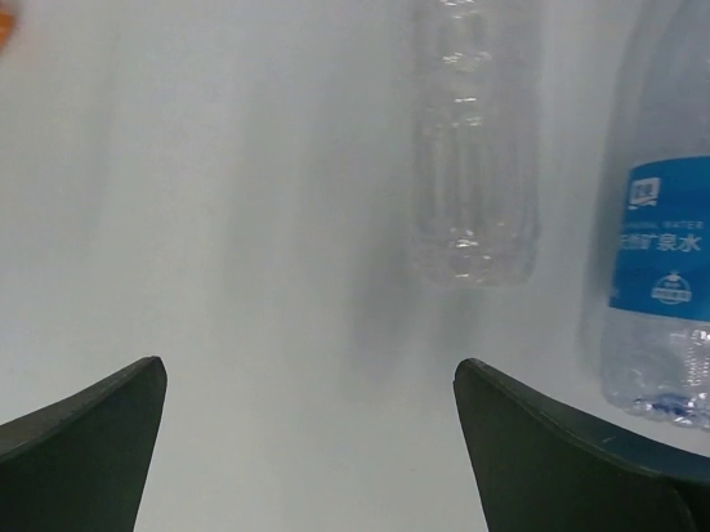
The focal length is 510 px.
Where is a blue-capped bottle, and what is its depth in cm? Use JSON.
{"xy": [660, 357], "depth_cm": 20.5}
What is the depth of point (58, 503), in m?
0.090
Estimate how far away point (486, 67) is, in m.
0.263
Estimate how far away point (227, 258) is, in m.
0.326
